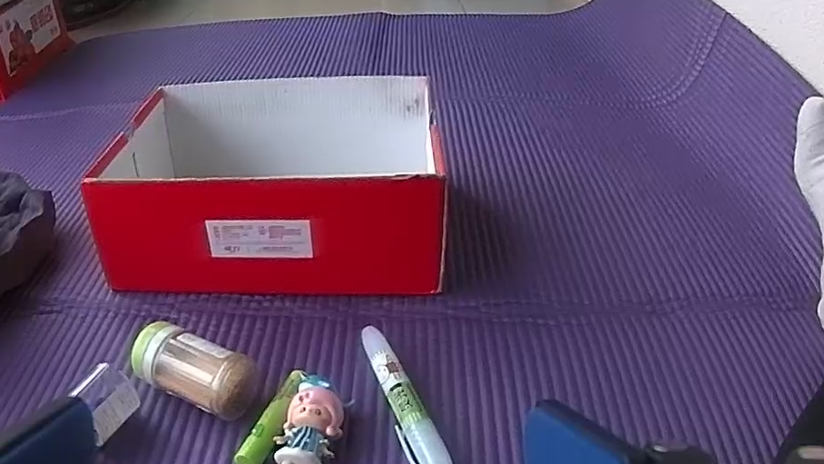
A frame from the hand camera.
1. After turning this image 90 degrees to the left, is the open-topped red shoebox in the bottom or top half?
bottom
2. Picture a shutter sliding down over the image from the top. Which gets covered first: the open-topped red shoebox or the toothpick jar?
the open-topped red shoebox
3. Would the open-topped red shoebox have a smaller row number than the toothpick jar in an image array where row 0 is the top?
yes
